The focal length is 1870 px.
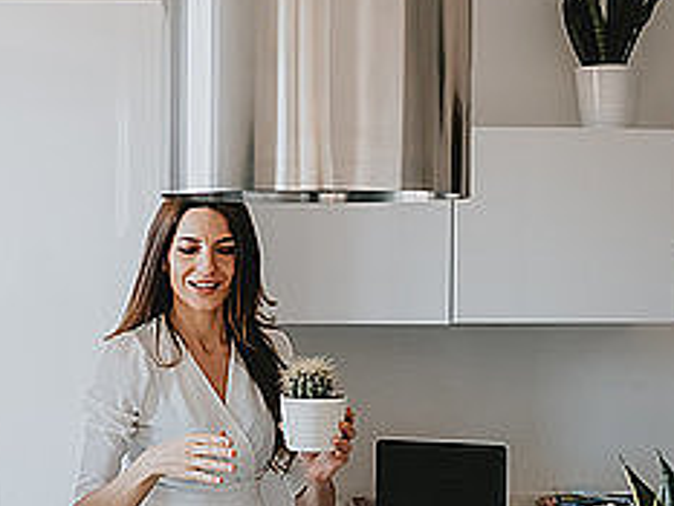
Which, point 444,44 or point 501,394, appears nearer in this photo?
point 444,44

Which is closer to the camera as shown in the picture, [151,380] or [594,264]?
[151,380]

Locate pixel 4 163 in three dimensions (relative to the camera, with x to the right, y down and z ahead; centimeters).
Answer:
(-72, -20, 400)

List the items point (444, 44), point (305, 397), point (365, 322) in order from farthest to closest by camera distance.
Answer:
point (365, 322)
point (305, 397)
point (444, 44)

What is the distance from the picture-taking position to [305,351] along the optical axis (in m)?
4.62

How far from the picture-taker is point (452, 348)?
4.71 meters

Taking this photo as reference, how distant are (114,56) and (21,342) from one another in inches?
25.8

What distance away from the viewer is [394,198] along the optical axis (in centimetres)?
247

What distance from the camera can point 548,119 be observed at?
4.73 meters

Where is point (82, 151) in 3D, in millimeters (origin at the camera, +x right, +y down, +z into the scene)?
(-553, -221, 4039)

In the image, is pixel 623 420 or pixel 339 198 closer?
pixel 339 198

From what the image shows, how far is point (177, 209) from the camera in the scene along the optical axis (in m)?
3.43

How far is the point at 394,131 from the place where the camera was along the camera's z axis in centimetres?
240

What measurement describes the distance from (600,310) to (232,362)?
1.24 metres

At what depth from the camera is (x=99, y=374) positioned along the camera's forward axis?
10.9 feet

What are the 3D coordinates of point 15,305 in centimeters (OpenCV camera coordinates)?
(-69, 11, 400)

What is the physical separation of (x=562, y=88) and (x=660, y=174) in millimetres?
475

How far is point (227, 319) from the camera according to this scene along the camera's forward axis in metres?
3.42

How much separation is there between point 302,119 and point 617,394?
2582mm

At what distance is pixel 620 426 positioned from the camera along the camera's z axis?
4.79 m

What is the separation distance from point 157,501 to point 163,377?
223mm

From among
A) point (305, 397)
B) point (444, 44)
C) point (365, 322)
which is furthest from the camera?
point (365, 322)

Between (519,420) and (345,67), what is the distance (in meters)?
2.50
